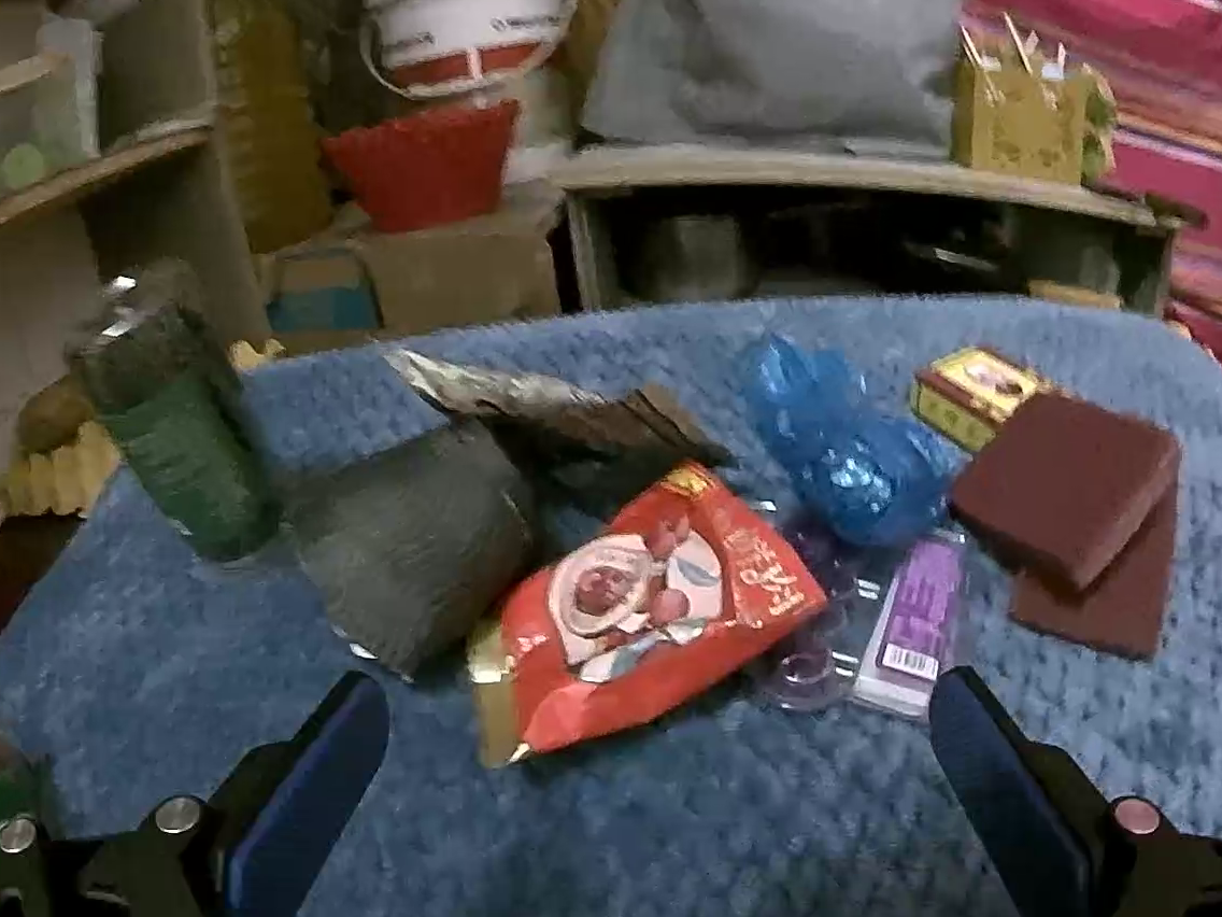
Ignoring perspective, the bigger of the red snack wrapper and the small purple packet is the red snack wrapper.
If the robot picked up the red snack wrapper, it would carry it to the small purple packet by moving it to the right in the frame.
